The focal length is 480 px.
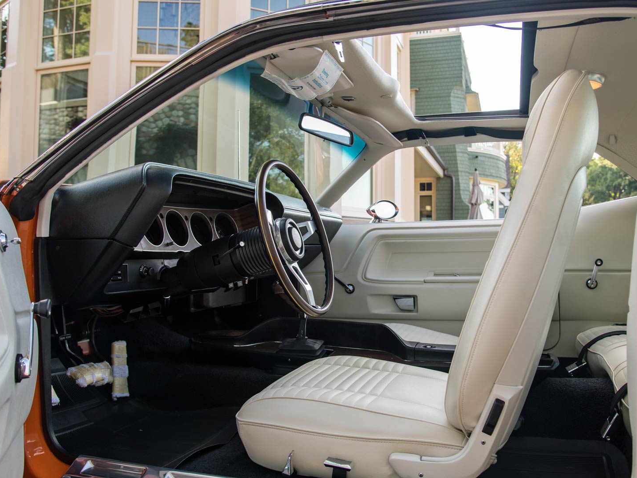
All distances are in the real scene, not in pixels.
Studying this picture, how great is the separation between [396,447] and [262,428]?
0.35m

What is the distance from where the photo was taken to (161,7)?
554cm

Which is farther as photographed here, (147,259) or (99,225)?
(147,259)

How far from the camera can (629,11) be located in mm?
834

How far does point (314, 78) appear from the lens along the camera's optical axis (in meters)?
1.36

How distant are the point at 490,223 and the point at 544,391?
0.96 metres

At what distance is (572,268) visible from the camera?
6.47ft

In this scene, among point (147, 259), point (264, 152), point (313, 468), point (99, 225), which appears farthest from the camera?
point (264, 152)

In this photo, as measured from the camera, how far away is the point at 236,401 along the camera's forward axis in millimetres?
1987

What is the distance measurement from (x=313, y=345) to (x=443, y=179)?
542cm

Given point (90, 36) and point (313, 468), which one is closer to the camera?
point (313, 468)

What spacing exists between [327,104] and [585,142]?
121cm

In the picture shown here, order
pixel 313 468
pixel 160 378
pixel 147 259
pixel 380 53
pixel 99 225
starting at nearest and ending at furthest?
pixel 313 468
pixel 99 225
pixel 147 259
pixel 160 378
pixel 380 53

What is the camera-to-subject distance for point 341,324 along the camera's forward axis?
2195 millimetres

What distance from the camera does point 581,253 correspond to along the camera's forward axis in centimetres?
197

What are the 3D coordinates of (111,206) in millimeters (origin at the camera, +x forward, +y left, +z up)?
(1394, 597, 94)

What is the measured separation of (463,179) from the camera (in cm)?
555

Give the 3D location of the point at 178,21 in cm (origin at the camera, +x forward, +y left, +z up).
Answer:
(553, 161, 250)

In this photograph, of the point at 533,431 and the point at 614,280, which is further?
the point at 614,280

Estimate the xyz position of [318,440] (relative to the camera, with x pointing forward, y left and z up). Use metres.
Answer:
(1.15, 0.00, -0.48)

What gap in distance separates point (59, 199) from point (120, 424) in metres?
0.89

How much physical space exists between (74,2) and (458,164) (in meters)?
4.94

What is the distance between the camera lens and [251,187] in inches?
76.6
